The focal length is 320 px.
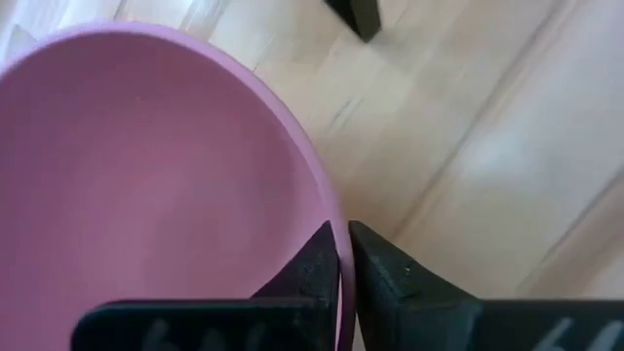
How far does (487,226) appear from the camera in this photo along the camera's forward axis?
0.141 m

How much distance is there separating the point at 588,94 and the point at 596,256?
6.8cm

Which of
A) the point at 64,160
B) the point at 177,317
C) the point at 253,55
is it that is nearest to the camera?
the point at 177,317

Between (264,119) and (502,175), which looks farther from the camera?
(502,175)

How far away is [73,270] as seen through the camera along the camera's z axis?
136 millimetres

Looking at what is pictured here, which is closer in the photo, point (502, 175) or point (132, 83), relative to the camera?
point (132, 83)

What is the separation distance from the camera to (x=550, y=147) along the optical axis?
0.442ft

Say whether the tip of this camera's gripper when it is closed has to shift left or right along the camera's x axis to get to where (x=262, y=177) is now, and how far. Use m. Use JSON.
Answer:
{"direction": "left", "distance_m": 0.031}

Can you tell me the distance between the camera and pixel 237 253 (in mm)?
137

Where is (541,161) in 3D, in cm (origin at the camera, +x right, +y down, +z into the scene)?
(9.8, -0.8, 13.6)

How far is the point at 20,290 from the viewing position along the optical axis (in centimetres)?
12.7

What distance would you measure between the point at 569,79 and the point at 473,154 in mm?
49

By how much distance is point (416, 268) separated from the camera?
0.071 m

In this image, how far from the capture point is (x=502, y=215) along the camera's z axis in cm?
14.0

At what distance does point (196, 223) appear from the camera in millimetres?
139

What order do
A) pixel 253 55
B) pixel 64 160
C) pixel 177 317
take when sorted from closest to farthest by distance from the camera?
pixel 177 317 < pixel 64 160 < pixel 253 55

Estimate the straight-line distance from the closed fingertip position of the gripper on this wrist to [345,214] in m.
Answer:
0.049

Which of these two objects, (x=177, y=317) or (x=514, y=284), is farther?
(x=514, y=284)

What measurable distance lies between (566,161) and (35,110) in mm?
212

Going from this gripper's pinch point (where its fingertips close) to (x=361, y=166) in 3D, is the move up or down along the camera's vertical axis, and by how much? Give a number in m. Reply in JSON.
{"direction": "up", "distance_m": 0.025}

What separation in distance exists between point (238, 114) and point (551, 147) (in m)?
0.132

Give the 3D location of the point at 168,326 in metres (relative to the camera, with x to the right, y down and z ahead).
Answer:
(-0.017, 0.017, 0.036)

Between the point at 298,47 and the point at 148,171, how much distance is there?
96 millimetres

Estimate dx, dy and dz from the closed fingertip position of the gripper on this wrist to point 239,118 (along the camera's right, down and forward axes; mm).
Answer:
(-38, -41, 8)

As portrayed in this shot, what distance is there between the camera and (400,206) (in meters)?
0.151

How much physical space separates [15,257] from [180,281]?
6.5 cm

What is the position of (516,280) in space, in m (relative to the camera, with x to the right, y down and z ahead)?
(0.089, 0.045, 0.138)
